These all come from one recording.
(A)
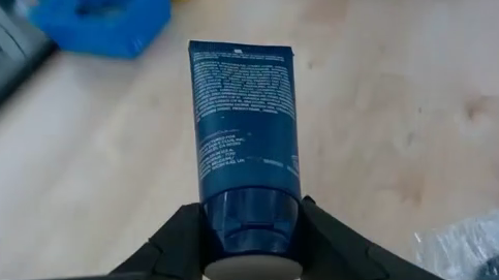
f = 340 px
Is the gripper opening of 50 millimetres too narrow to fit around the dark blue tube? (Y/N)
N
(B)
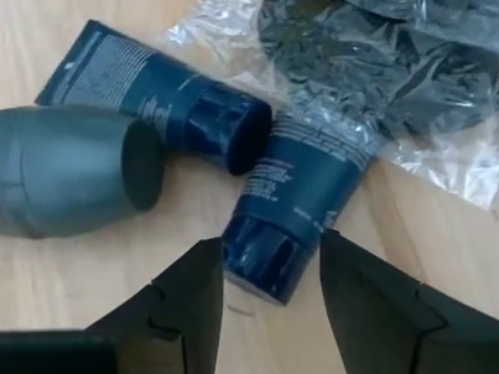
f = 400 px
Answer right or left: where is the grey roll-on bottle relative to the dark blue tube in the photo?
Left
